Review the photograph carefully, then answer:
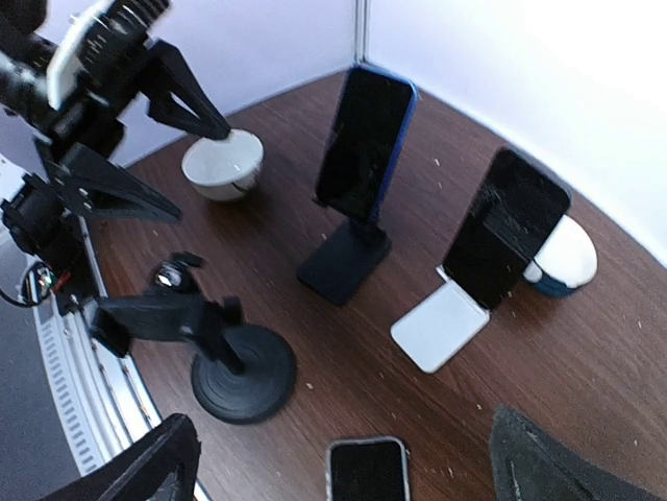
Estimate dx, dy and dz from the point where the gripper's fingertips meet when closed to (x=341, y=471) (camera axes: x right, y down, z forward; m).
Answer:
(0.001, 0.156, 0.197)

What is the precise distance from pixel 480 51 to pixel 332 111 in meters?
0.316

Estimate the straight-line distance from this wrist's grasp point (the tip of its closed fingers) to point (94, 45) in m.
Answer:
0.183

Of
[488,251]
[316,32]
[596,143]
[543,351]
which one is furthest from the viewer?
[316,32]

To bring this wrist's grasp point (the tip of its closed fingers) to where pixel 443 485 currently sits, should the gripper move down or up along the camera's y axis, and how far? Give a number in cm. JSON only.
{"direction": "down", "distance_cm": 17.8}

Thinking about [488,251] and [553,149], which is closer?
[488,251]

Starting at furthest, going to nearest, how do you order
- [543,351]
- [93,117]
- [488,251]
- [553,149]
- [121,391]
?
[553,149] > [543,351] > [121,391] > [488,251] > [93,117]

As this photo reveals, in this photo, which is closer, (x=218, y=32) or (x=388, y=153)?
(x=388, y=153)

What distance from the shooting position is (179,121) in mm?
231

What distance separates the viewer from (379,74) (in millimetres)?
283

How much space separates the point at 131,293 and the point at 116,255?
79mm

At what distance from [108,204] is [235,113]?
1.692 ft

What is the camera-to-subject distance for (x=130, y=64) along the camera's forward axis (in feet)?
0.562

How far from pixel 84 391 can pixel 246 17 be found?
0.689 meters

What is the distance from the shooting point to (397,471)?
0.942ft

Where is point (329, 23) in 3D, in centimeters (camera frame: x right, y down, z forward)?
(-2.1, -52.5, 71.5)

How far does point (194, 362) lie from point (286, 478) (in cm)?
15.8

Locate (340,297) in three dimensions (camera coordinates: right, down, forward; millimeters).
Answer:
(2, 57, 401)

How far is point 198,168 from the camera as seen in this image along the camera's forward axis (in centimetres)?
48.3

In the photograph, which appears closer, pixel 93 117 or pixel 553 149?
pixel 93 117

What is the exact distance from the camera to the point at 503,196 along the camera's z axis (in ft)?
0.838

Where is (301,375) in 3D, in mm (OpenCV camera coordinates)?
(-39, 133, 354)

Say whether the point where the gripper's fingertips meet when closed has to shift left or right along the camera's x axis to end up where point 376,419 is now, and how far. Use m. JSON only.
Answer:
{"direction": "right", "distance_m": 0.036}

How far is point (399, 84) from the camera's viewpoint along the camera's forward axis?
0.276 meters

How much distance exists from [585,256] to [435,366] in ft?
0.786

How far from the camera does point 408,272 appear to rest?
429mm

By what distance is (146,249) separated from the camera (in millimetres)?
449
